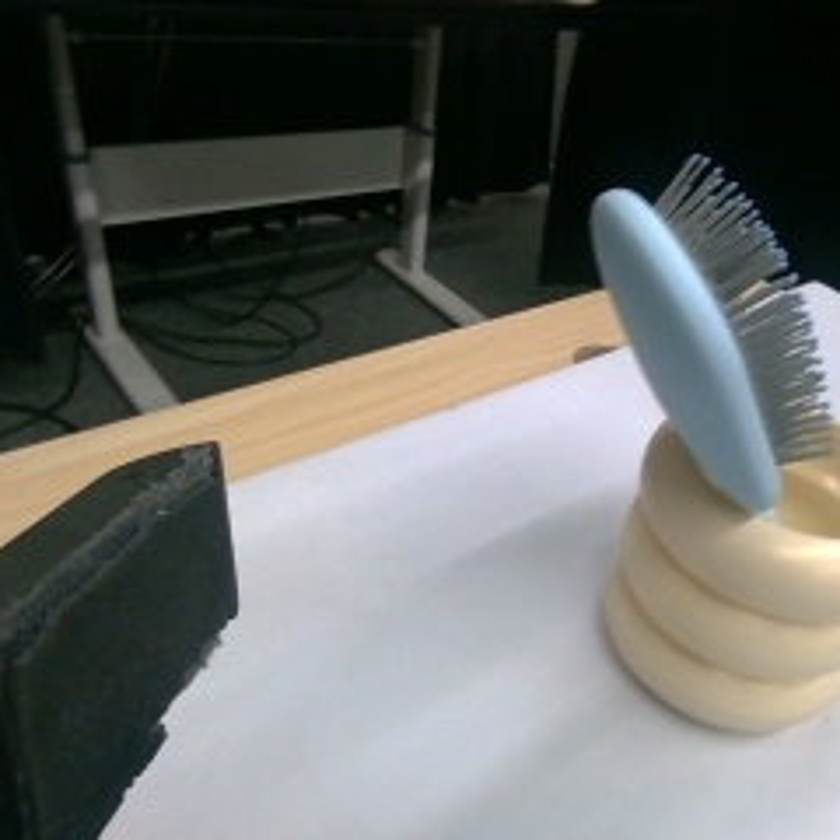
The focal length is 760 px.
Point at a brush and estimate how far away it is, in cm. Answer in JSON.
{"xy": [691, 257], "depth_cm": 18.7}
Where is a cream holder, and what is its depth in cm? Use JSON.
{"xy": [750, 600], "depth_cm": 24.7}
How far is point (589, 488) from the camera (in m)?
0.395
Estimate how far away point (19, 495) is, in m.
0.350
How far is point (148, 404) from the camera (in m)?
1.385
